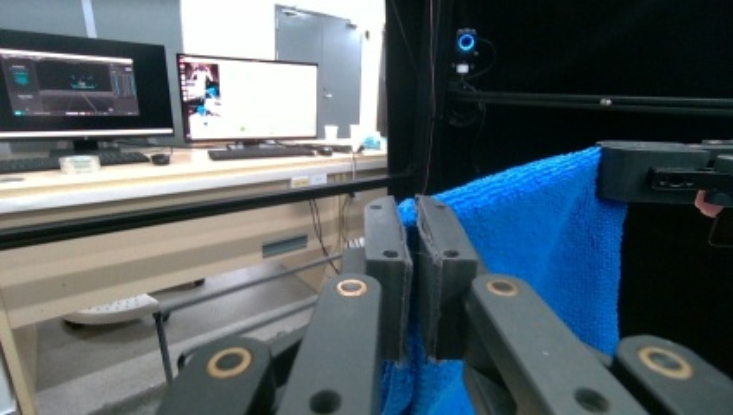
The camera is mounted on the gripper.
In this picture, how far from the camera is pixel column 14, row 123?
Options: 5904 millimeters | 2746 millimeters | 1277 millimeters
1277 millimeters

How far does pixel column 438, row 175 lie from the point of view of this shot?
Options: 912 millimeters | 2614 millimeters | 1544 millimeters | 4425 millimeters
1544 millimeters

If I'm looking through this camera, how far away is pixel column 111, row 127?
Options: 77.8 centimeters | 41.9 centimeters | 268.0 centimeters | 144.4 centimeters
144.4 centimeters

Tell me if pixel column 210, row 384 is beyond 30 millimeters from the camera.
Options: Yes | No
Yes

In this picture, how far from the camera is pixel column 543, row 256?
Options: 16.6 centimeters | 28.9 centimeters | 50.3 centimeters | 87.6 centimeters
16.6 centimeters

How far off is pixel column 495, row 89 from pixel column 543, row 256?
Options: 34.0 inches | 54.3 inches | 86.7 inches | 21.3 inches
54.3 inches

